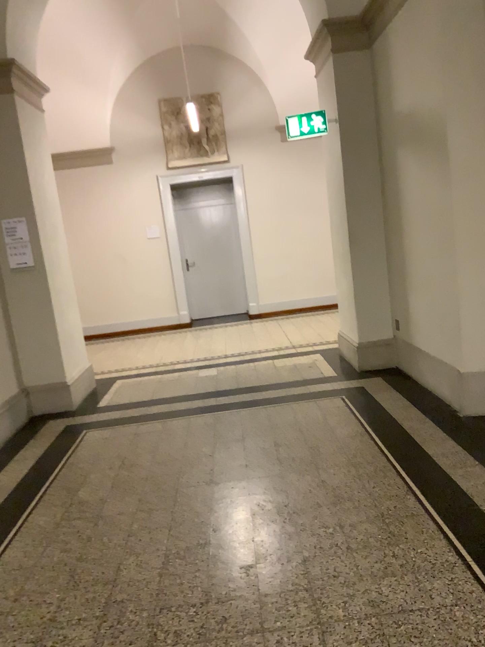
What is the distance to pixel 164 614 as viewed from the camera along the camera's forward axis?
1997mm

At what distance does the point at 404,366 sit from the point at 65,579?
331cm

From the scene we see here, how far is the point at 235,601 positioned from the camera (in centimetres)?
202

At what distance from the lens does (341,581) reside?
205 centimetres

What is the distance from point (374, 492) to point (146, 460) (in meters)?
1.48

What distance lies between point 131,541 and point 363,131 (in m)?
3.75

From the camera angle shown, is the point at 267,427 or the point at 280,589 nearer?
the point at 280,589

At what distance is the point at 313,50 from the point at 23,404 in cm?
396

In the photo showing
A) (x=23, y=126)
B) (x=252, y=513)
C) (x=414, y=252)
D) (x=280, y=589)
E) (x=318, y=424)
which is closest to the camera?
(x=280, y=589)

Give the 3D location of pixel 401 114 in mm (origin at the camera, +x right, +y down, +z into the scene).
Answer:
(1168, -1476, 3922)

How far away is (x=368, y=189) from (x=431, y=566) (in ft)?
11.2

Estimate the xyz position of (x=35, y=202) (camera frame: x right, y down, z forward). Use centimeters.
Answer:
(-182, -101, 476)

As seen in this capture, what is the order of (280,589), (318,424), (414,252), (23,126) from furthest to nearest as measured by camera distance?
(23,126) > (414,252) > (318,424) > (280,589)

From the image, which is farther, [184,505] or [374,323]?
[374,323]

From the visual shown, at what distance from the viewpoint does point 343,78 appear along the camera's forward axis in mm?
4578

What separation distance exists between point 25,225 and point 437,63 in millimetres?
3479

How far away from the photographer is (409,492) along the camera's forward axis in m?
2.62

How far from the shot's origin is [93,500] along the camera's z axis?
9.73 feet

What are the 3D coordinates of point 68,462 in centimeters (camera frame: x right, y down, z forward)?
(-114, 96, 354)

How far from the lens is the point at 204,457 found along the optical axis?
3.37m

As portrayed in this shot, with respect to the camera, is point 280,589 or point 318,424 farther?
point 318,424

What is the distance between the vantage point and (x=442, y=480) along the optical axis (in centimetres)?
269

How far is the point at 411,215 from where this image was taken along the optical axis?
4016mm
